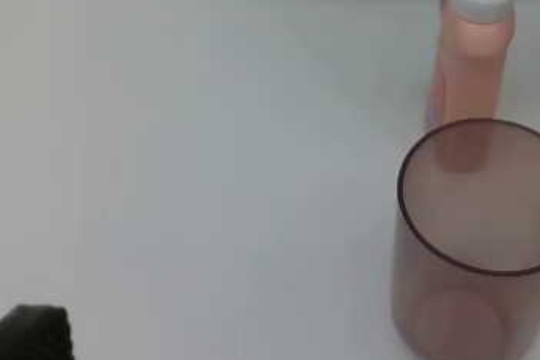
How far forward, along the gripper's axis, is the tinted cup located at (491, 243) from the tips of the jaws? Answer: The axial distance from the jaws to the tinted cup located at (491, 243) is 8.6 in.
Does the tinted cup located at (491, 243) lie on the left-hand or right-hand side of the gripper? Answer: The tinted cup located at (491, 243) lies to the gripper's right.
